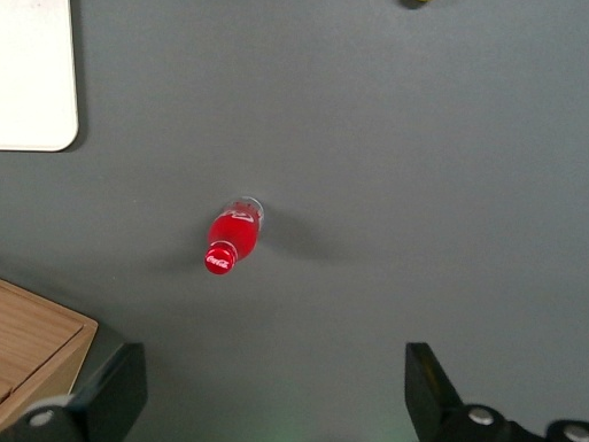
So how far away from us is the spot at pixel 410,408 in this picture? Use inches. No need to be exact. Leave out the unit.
5
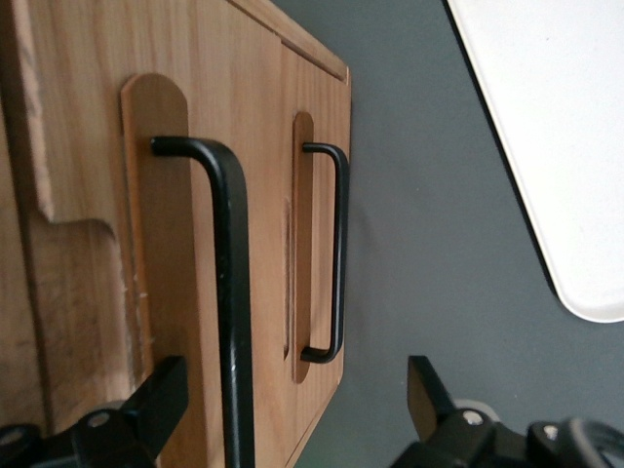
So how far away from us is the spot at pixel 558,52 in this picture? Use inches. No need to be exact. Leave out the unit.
12
